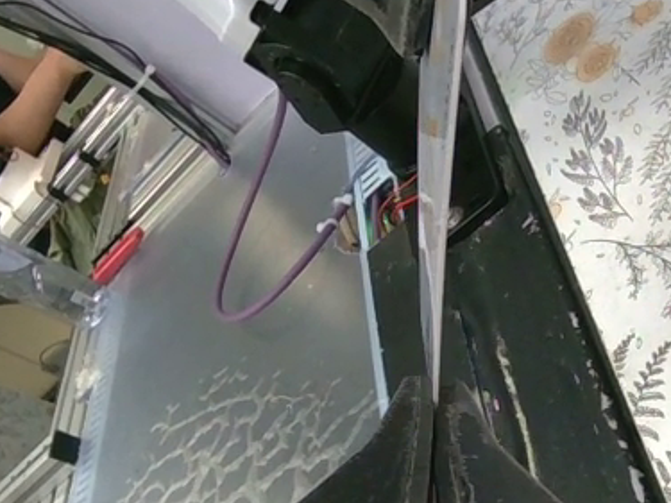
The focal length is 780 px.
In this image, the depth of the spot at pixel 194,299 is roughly 0.73 m.
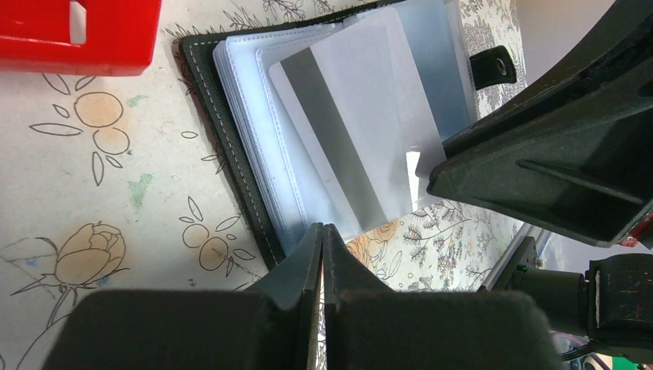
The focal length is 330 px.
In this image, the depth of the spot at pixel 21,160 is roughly 0.09 m.
